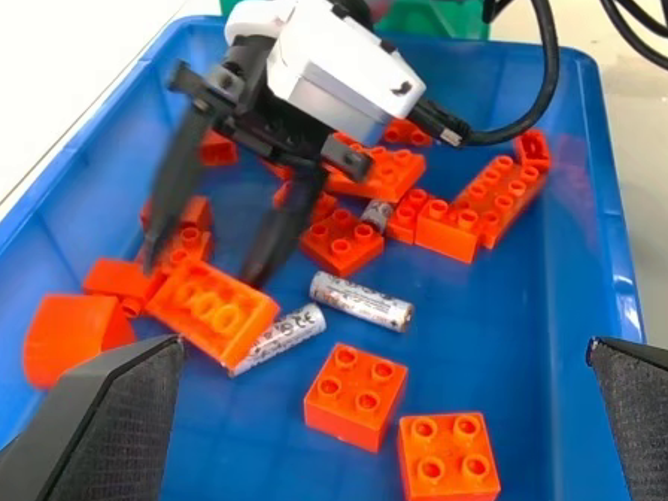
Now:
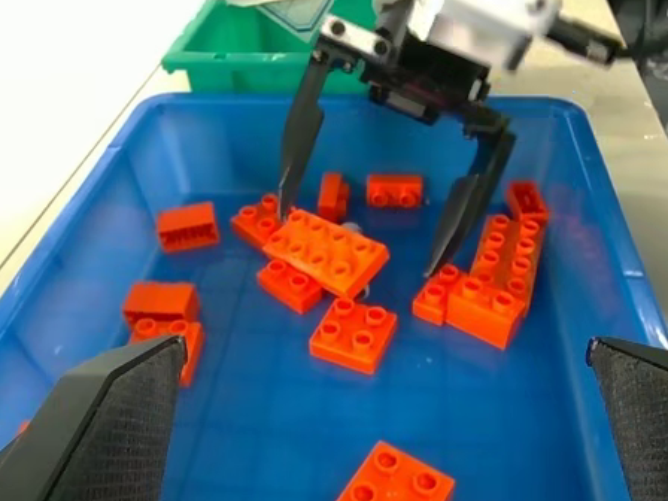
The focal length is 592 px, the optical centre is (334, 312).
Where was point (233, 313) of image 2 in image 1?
[242, 226]
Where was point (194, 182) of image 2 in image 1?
hidden
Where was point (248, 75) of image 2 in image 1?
hidden
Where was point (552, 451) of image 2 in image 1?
[518, 371]
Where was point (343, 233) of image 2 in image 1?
hidden
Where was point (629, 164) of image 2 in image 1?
[641, 124]
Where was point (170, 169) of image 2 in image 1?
hidden
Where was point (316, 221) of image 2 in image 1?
hidden
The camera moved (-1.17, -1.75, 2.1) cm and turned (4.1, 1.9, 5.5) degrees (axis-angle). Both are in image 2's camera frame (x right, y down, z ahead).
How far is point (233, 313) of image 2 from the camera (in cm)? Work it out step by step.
Match in image 1: (242, 226)
Lens distortion: small
Without the rotation = (242, 226) rotated by (-4.1, -1.9, -5.5) degrees = (217, 279)
Shift in y = 279 - 313 = -34 px
Pixels from centre = 279 - 312 = -33 px
Depth = (focal length · move down - pixels from centre · move ahead) / shift = (592 · (-1.75) - (-33) · 2.1) / (-34) = (-1036 - (-69.3)) / (-34) = -966.7 / (-34) = 28.4 cm
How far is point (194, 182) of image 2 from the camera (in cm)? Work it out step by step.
Match in image 1: hidden, so can't triangulate
Estimated depth ≈ 34.0 cm
